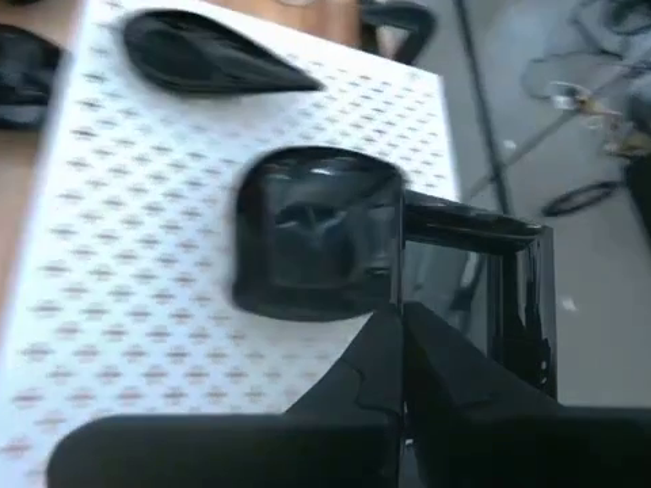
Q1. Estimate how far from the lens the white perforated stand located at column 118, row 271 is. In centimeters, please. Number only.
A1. 19

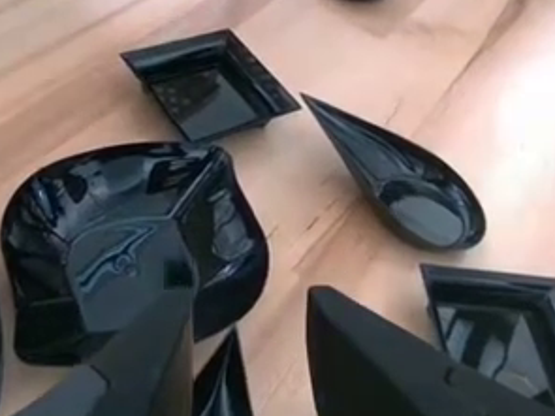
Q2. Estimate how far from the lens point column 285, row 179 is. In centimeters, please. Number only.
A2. 28

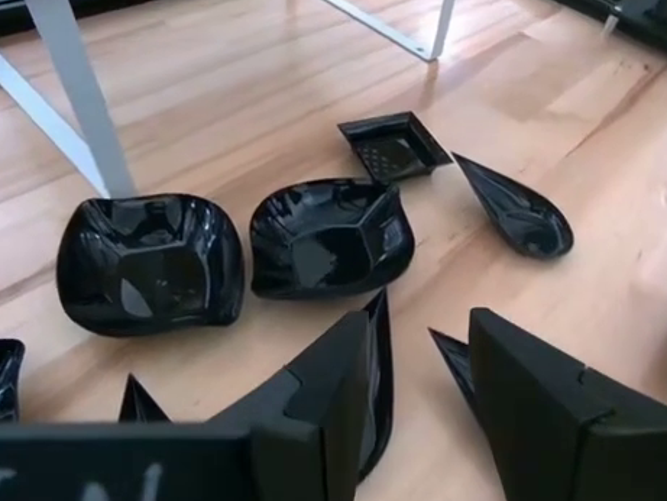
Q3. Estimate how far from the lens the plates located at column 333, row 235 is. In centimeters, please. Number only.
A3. 28

